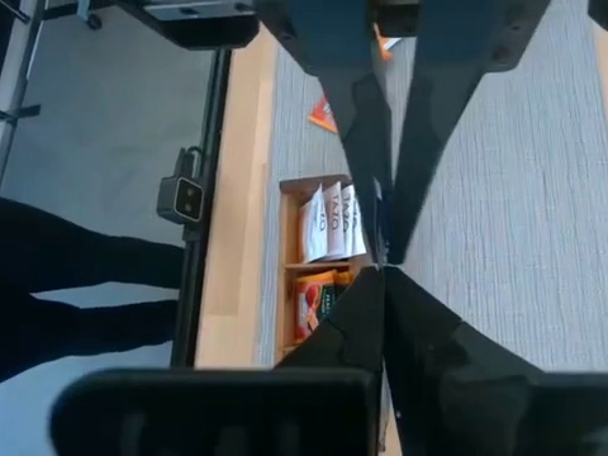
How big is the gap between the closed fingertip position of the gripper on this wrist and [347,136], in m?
0.04

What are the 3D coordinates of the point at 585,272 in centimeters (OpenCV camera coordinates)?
(25.4, 4.1, 34.3)

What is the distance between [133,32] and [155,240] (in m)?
1.02

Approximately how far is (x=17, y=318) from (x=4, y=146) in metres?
1.47

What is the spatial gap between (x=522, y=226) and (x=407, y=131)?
32.4cm

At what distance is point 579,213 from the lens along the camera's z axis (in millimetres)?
358

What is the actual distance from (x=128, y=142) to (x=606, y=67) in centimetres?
171.8

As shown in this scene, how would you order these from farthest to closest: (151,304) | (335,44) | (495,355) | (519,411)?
(151,304), (335,44), (495,355), (519,411)

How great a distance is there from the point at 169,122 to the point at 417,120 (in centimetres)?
173.6

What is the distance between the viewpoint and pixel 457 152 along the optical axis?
1.351 ft

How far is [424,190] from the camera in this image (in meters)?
0.11

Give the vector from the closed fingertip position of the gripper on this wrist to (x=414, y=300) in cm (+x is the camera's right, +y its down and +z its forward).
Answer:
(0.2, -0.3, -2.5)

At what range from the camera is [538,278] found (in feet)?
1.17

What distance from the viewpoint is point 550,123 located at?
386 mm

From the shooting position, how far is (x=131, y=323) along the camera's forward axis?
45.97 inches

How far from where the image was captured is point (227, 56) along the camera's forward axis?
1.823 feet

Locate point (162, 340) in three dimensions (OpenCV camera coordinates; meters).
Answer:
(-0.425, 0.341, 1.278)

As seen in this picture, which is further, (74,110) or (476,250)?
(74,110)

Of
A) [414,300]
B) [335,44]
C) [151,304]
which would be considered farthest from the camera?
[151,304]

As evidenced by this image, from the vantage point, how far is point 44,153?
191.5cm

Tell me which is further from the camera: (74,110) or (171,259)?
(74,110)

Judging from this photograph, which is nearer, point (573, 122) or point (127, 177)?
point (573, 122)

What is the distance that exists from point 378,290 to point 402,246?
3.0 cm

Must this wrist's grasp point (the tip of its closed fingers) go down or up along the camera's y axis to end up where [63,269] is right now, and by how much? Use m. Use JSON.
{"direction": "down", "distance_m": 0.078}

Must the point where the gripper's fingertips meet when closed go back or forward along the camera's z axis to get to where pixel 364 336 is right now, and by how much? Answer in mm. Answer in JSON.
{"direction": "back", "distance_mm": 39}

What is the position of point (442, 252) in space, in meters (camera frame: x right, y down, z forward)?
(0.138, 0.024, 0.393)

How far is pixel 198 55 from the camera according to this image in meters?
1.73
